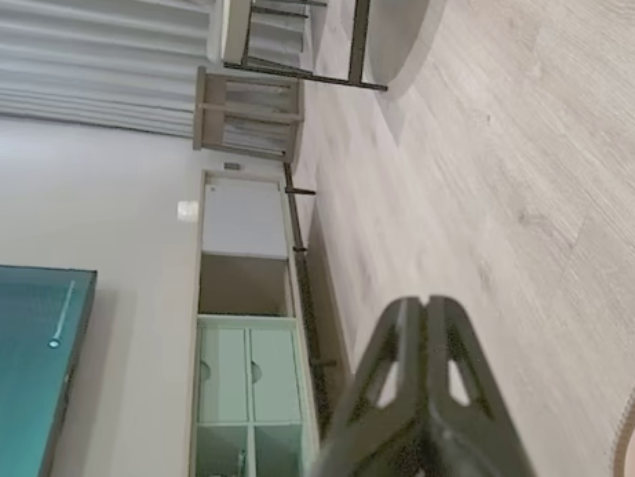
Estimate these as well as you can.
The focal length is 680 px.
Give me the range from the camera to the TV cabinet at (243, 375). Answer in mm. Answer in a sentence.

Measured from the camera, the TV cabinet at (243, 375) is 2046 millimetres away.

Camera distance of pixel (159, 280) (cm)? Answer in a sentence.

Along the camera's viewing axis, pixel (159, 280) is 324.5 centimetres out.

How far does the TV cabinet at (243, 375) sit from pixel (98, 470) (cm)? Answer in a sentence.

A straight line from pixel (98, 470) to the TV cabinet at (243, 375) would be 73.1 centimetres long.

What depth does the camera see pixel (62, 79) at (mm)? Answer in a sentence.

Along the camera's viewing axis, pixel (62, 79) is 4287 millimetres out.

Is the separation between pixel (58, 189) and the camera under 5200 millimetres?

yes

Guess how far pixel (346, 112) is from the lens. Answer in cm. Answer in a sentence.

The camera is separated from pixel (346, 112) by 247.8 centimetres.

